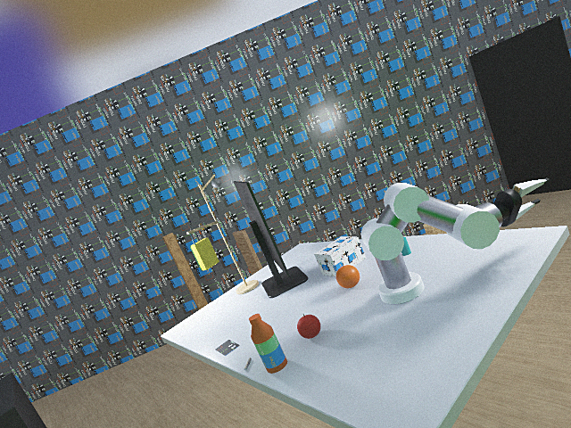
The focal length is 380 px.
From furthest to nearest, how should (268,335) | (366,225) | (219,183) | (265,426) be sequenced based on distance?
1. (265,426)
2. (219,183)
3. (366,225)
4. (268,335)

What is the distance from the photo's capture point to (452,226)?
92.5 centimetres

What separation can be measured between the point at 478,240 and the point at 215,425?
211.5 centimetres

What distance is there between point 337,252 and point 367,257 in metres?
0.144

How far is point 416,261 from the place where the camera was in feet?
3.985

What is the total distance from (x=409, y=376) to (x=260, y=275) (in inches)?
43.24

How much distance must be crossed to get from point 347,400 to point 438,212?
0.494 m

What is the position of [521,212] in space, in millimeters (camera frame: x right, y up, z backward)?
(636, 3, -1002)

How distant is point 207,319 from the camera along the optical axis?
4.933 ft

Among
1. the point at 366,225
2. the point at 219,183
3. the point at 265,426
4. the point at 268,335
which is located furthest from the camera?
the point at 265,426

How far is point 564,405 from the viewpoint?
4.965 feet

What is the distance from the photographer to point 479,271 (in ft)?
3.271

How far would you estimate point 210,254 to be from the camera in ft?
5.067

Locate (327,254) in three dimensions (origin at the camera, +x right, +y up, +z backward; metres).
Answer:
(0.152, -0.147, -1.355)

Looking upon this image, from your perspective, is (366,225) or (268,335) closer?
(268,335)

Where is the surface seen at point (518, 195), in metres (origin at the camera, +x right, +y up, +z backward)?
(0.582, 0.045, -0.927)

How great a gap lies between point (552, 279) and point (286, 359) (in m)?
2.131

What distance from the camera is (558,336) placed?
186.4cm

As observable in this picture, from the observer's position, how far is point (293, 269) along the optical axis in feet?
5.304

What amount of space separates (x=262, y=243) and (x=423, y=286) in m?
0.659

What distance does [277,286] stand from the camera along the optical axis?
4.911 feet
